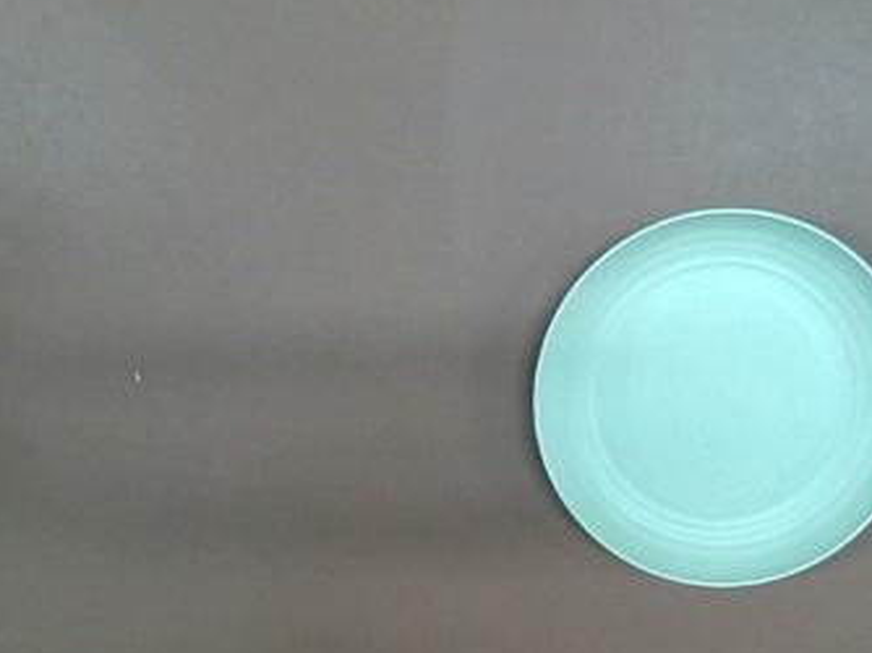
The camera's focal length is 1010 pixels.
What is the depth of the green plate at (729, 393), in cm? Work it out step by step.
True span ≈ 22.4 cm
Edges: (727, 210), (727, 586)
Apparent span = 586 - 210 = 376 px
Depth = focal length × true span / apparent span = 1010 × 22.4 / 376 = 60.2 cm
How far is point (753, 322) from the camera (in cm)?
59.3
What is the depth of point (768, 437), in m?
0.61
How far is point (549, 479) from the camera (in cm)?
63.2
